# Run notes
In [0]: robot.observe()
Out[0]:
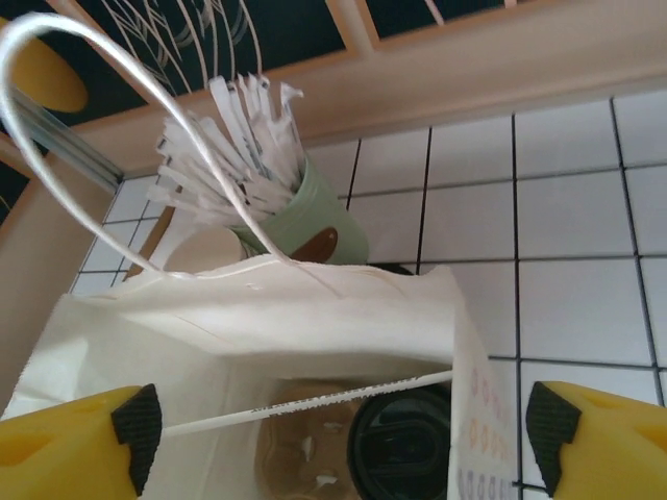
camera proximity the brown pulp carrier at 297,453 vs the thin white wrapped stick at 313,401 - the thin white wrapped stick
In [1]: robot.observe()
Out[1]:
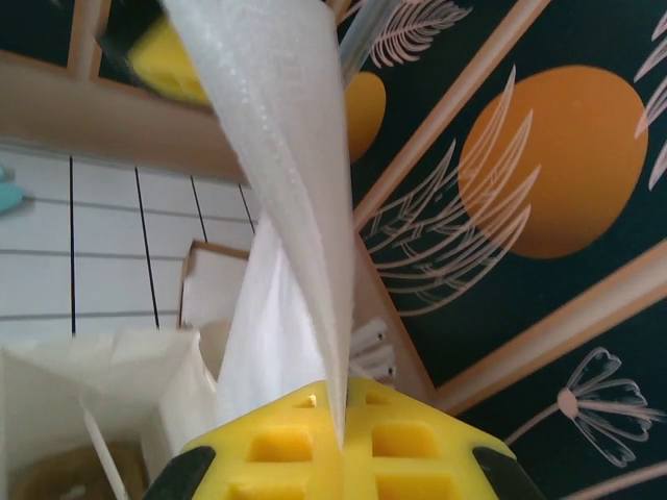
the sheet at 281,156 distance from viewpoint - 76 millimeters
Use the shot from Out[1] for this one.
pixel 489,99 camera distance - 561 millimeters
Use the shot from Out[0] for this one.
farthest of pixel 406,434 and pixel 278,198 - pixel 278,198
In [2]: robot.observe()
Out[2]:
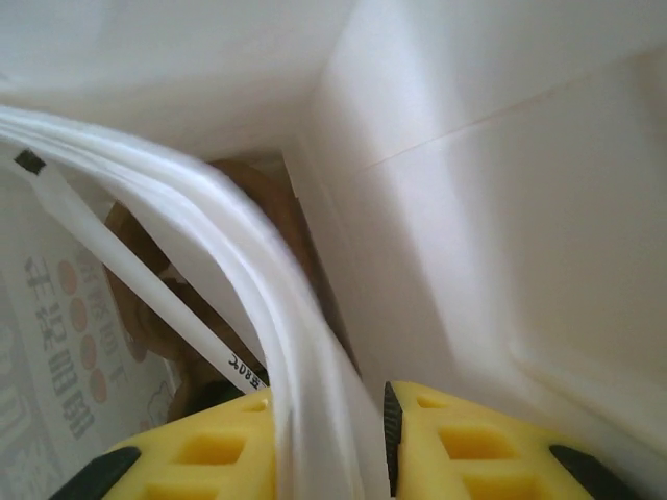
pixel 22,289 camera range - 147 millimeters
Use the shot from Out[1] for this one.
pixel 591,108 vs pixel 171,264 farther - pixel 171,264
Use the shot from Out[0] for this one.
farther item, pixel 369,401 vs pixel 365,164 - pixel 365,164
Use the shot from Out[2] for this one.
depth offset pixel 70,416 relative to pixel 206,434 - 86 millimeters
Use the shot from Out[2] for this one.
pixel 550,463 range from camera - 58 millimeters
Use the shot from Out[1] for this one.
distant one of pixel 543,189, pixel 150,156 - pixel 150,156
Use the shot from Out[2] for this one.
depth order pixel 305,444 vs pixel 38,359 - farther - pixel 38,359
